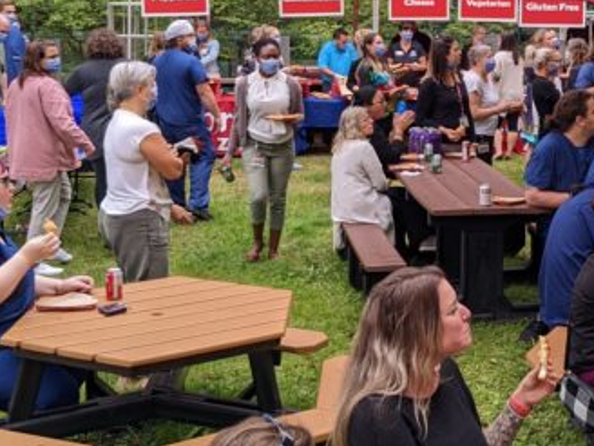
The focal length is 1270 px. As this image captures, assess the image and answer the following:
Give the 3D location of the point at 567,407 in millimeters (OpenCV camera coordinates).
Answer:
(1297, 881, 6020)

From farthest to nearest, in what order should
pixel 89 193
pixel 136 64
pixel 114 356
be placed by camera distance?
1. pixel 89 193
2. pixel 136 64
3. pixel 114 356

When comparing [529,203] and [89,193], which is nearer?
[529,203]

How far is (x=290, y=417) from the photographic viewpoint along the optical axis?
5.26 metres

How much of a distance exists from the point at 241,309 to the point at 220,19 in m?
17.8

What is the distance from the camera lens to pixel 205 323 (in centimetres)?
582

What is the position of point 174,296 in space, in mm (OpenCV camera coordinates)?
(-609, 367, 6406)

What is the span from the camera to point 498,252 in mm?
8864

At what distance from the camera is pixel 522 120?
17.7 metres

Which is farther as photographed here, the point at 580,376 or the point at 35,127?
the point at 35,127

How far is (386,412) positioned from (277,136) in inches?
274

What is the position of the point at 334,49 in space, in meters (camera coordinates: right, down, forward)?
(0.54, -2.51, 18.45)

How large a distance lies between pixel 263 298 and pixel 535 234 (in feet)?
13.1

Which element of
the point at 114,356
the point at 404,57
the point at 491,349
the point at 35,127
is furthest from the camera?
the point at 404,57

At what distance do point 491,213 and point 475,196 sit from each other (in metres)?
0.56

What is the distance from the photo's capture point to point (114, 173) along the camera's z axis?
7.05 m

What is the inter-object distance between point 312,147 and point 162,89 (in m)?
6.36

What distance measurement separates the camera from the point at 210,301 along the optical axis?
628cm

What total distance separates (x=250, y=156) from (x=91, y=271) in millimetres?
1582

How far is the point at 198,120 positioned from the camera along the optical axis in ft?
39.3

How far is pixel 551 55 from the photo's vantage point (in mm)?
15518

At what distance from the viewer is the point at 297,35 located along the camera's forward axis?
82.5 feet
